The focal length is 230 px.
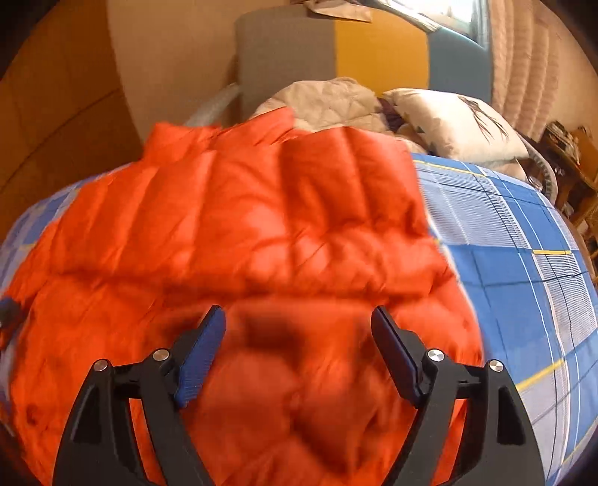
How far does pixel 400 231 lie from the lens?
0.165m

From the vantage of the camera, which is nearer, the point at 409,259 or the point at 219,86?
the point at 409,259

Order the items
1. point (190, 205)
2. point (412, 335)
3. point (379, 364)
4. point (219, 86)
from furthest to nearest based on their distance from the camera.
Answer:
point (219, 86) → point (190, 205) → point (379, 364) → point (412, 335)

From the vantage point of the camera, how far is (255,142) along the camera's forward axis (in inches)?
10.30

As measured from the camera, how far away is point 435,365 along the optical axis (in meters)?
0.064

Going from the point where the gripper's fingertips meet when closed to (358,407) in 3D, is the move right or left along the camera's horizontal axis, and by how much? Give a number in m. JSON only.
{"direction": "right", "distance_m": 0.029}

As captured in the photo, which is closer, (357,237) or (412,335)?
(412,335)

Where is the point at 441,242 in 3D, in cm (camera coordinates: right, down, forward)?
(14.5, -0.8, 20.3)

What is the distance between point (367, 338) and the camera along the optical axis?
122 millimetres

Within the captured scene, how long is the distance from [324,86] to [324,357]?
78.3 centimetres

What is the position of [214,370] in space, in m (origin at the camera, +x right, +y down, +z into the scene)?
(-0.047, 0.067, 0.109)

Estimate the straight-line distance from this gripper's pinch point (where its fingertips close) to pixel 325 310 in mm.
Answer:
14

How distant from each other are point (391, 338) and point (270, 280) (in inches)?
3.27

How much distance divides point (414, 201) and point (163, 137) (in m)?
0.334

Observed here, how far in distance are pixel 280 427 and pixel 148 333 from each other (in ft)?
0.360

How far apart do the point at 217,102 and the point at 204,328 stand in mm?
762

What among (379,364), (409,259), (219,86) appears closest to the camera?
(379,364)

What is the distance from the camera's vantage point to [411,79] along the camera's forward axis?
65.7 centimetres

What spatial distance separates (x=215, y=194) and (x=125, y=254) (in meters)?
0.094

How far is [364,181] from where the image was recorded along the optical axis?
17.9cm

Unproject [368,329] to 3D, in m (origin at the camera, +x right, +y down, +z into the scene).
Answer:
(0.040, 0.046, 0.125)

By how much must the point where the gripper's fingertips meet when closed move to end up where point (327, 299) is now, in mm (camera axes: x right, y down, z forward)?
(16, -7, 7)

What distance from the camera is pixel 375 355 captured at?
11.6 cm

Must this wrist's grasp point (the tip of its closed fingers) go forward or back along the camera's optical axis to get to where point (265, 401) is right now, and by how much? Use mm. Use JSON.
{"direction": "back", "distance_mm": 30}

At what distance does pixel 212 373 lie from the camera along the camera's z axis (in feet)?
0.352

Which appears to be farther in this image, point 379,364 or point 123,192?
point 123,192

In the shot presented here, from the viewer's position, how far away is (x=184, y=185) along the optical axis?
0.617 feet
